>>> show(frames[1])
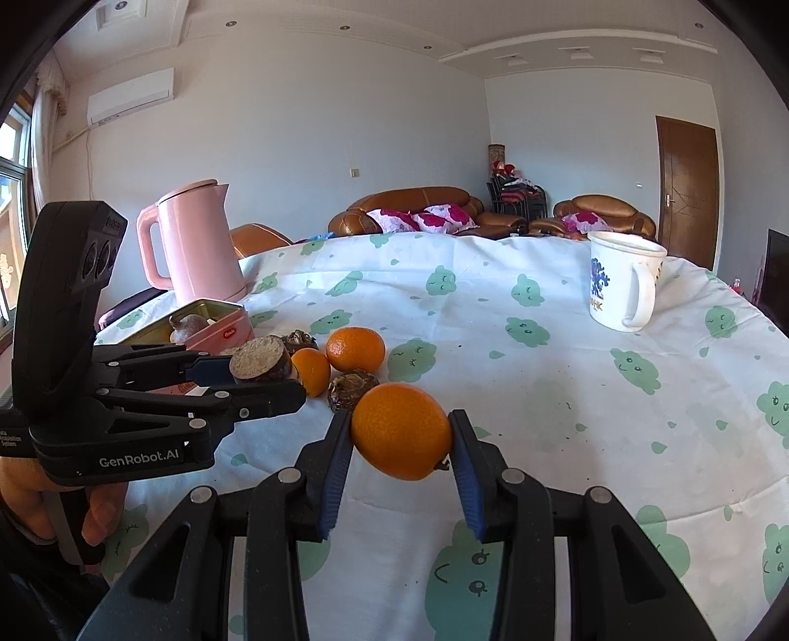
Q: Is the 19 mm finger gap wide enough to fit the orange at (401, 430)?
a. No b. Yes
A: a.
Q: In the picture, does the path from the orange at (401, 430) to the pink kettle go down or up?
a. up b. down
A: a.
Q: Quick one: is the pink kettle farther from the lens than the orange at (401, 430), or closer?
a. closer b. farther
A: b.
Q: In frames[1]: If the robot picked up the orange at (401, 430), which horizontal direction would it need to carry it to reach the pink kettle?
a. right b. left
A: b.
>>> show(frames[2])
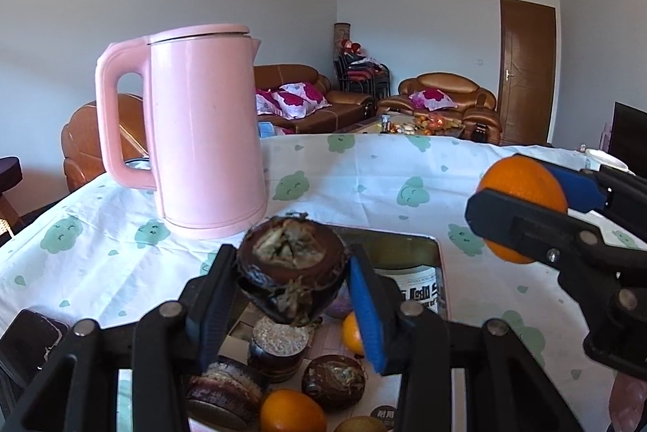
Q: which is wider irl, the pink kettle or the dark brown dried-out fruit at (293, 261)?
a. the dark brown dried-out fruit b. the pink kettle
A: b.
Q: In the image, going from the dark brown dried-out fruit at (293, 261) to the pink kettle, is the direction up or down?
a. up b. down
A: a.
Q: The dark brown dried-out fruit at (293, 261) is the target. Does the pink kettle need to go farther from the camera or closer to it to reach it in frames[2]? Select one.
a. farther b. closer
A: b.
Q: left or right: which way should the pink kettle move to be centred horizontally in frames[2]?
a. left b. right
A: b.
